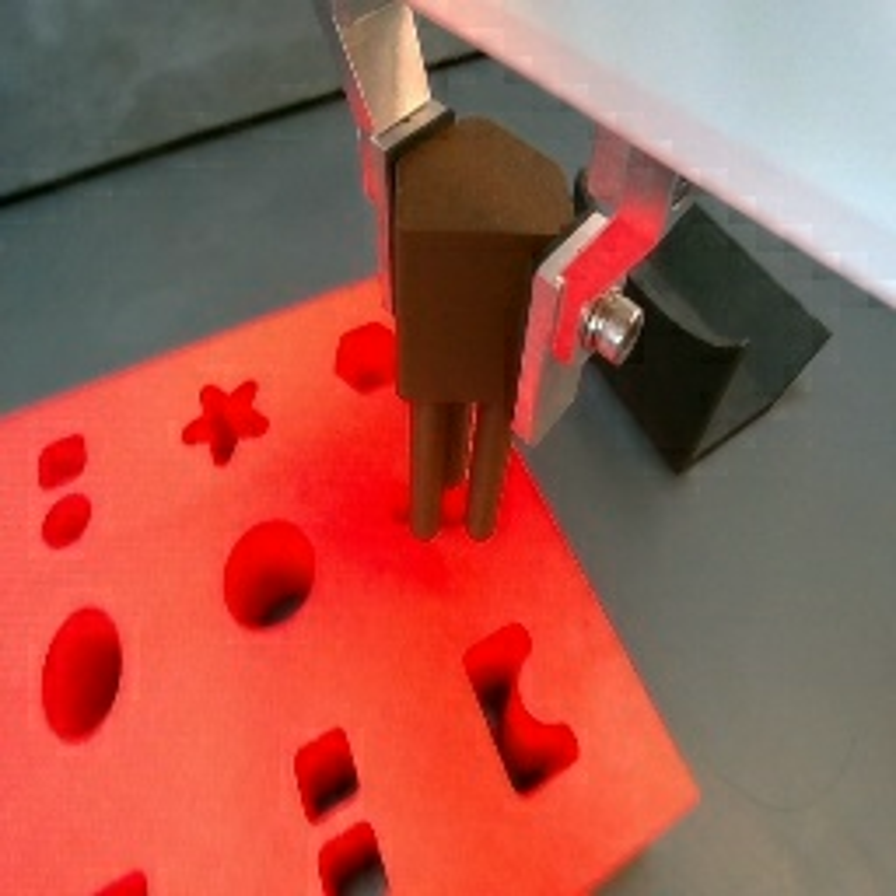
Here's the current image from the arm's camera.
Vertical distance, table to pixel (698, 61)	0.212 meters.
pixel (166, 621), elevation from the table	0.049 meters.
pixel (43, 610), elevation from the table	0.049 meters.
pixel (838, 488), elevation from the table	0.000 meters.
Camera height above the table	0.242 meters.
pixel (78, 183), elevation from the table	0.000 meters.
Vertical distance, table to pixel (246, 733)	0.049 meters.
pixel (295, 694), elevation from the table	0.049 meters.
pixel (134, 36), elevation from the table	0.052 meters.
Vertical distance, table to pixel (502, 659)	0.030 meters.
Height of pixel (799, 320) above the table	0.032 meters.
